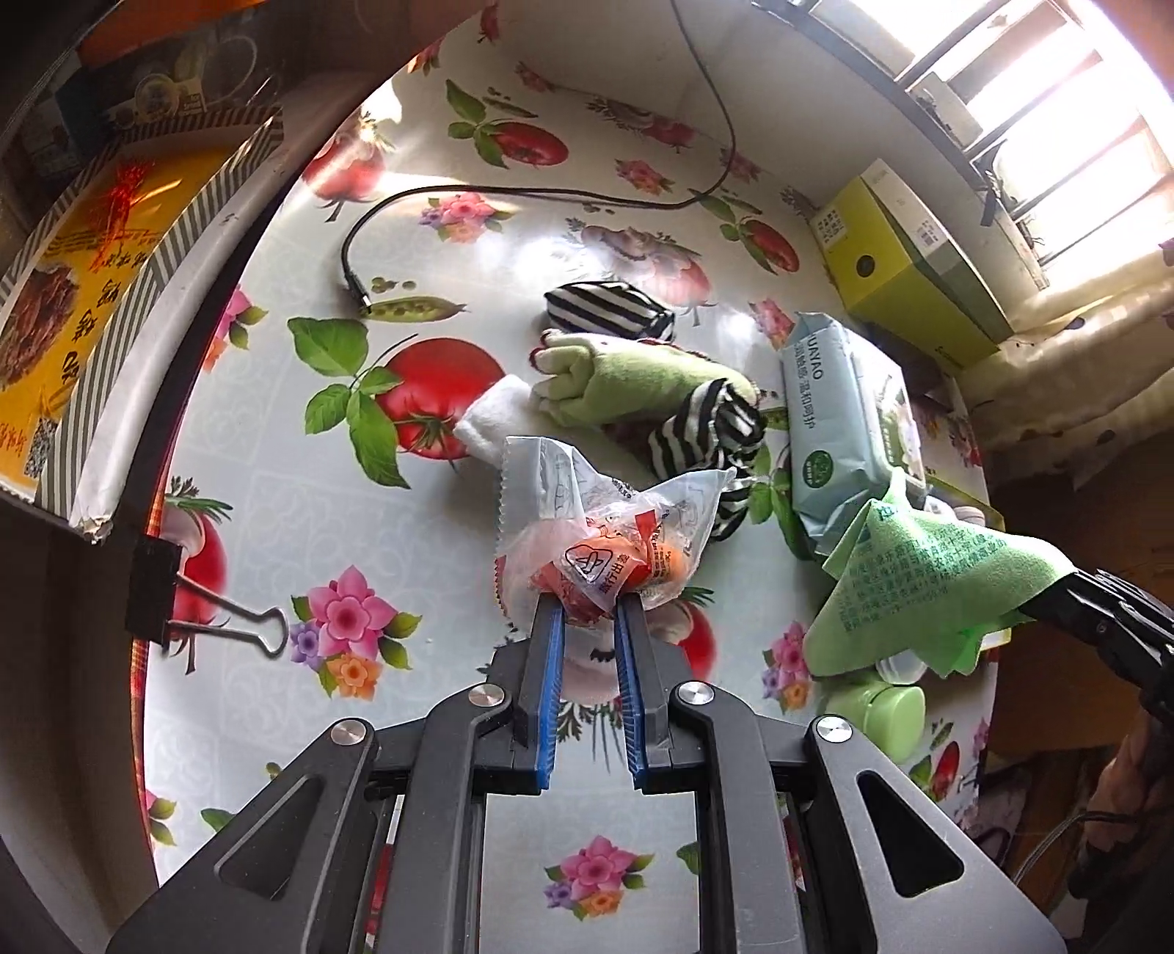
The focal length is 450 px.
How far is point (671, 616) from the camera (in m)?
0.22
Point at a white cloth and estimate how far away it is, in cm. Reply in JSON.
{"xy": [503, 412], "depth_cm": 19.6}
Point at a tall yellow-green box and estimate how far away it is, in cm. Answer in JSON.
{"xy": [899, 269], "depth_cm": 31.2}
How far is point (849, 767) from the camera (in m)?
0.05
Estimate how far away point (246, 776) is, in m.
0.13
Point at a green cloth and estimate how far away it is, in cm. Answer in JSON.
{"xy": [605, 379], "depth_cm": 16.5}
